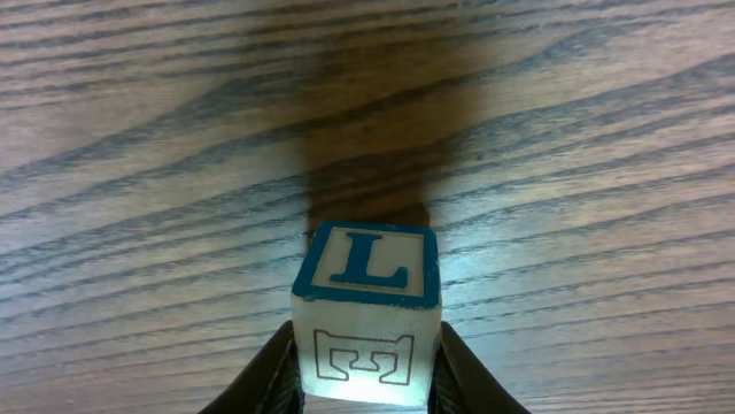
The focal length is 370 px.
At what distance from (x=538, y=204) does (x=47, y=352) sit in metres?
0.165

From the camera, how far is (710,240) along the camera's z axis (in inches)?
3.80

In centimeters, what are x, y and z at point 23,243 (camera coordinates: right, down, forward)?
(-9.7, 1.1, 10.5)

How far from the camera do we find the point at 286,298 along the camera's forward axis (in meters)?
0.111

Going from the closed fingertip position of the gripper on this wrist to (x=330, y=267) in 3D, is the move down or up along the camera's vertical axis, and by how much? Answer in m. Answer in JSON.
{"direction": "up", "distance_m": 0.021}

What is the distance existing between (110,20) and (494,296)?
11.6 cm

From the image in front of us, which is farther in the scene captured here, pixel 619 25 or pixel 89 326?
pixel 89 326

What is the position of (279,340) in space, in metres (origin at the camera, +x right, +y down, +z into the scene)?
(-0.018, 0.029, 0.080)

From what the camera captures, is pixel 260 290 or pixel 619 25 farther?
pixel 260 290

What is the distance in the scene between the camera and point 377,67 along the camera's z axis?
0.080 meters

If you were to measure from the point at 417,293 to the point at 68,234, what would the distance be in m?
0.098

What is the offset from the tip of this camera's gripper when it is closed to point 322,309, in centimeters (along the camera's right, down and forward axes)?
(-0.8, -1.4, -1.9)

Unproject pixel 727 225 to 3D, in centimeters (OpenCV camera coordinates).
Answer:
(9.3, 0.5, 9.4)

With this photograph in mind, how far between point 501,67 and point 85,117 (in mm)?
96

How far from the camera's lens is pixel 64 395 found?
0.138 metres

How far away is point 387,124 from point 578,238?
0.059 meters

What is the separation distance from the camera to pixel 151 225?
0.331 feet

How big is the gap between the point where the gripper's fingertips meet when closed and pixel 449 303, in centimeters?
3.0

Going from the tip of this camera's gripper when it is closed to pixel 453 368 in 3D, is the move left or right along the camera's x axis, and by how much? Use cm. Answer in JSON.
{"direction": "right", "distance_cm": 1.7}

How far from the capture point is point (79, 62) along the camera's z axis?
0.081m

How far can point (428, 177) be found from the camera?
0.091 meters

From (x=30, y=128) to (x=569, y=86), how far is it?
125 mm

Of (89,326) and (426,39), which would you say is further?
(89,326)

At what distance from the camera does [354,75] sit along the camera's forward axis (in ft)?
0.265

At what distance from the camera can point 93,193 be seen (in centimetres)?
9.7
